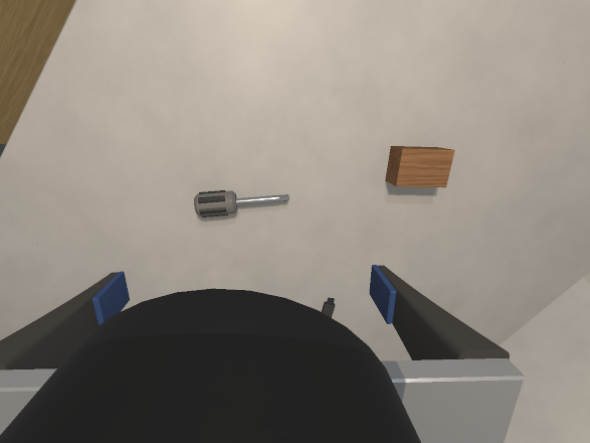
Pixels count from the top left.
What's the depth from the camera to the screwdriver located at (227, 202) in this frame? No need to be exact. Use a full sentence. The camera depth at the screwdriver located at (227, 202) is 297 millimeters.
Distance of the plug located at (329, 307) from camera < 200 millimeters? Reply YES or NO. NO
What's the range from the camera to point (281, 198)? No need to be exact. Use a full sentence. In this image, the depth of point (281, 198) is roughly 311 millimeters.
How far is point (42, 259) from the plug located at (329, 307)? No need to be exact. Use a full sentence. The distance separating point (42, 259) and the plug located at (329, 307) is roughly 330 millimeters.
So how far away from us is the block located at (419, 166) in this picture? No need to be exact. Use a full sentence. As far as I can tell, the block located at (419, 166) is 305 millimeters from the camera.
